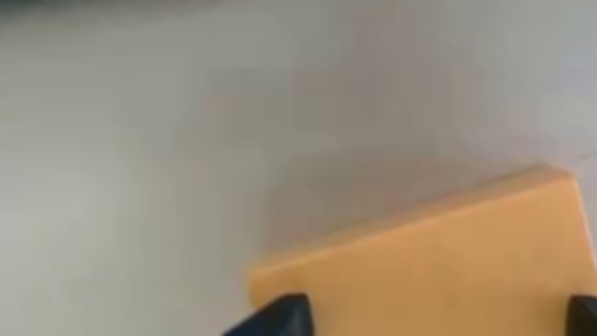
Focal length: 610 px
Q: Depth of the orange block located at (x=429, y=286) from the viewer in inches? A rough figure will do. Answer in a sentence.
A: Seen from the camera, the orange block located at (x=429, y=286) lies at a depth of 4 inches.
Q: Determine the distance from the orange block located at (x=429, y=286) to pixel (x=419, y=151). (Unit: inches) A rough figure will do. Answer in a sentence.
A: Measured in 3D, the distance from the orange block located at (x=429, y=286) to pixel (x=419, y=151) is 1 inch.
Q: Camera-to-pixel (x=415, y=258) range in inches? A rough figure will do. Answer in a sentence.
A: Along the camera's viewing axis, pixel (x=415, y=258) is 4 inches out.
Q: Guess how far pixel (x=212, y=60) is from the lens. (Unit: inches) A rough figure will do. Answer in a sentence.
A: The z-distance from the camera to pixel (x=212, y=60) is 4 inches.
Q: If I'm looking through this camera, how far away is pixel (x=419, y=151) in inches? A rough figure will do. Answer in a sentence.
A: The z-distance from the camera to pixel (x=419, y=151) is 4 inches.
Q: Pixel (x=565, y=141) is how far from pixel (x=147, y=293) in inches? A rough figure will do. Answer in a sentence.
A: A string stretched from pixel (x=147, y=293) to pixel (x=565, y=141) would measure 3 inches.
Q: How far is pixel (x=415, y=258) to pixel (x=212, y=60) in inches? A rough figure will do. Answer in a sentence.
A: The distance of pixel (x=415, y=258) from pixel (x=212, y=60) is about 2 inches.
